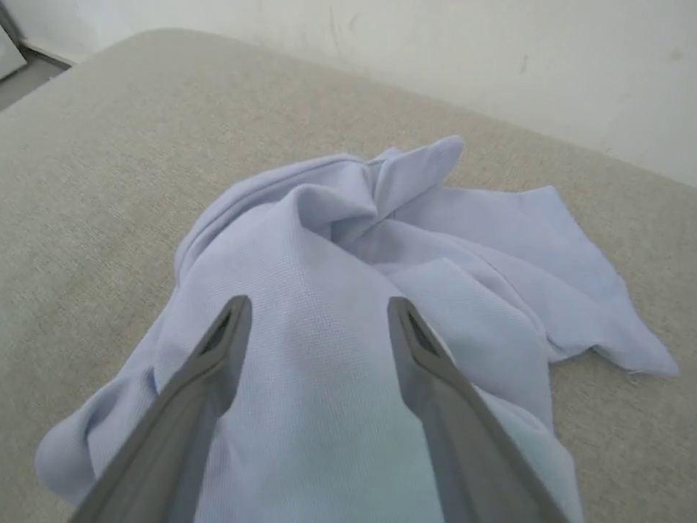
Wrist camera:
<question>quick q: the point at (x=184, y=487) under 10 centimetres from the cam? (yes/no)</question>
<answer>yes</answer>
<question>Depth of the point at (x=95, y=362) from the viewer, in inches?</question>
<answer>7.9 inches</answer>
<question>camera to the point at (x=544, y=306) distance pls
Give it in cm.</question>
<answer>21.3 centimetres</answer>
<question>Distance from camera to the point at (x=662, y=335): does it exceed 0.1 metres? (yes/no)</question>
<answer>yes</answer>
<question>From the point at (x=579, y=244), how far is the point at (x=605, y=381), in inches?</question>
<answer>3.4 inches</answer>
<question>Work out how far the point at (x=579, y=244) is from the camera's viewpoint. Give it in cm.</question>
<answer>23.7 centimetres</answer>
